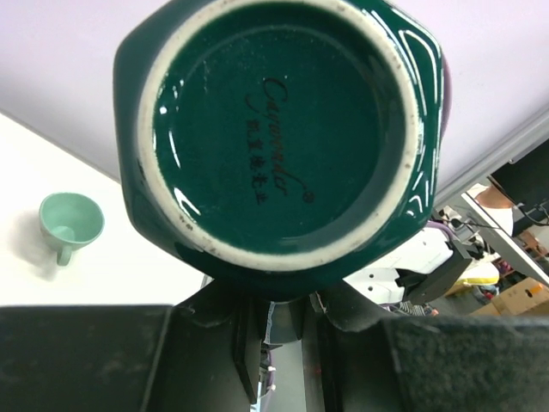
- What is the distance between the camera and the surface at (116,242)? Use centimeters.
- 58 centimeters
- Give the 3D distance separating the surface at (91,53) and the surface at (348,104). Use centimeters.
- 66 centimeters
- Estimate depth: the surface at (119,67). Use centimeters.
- 7 centimeters
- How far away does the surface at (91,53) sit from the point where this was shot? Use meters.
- 0.59 meters
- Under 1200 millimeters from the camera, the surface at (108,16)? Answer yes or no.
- Yes
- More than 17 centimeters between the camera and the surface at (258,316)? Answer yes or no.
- No
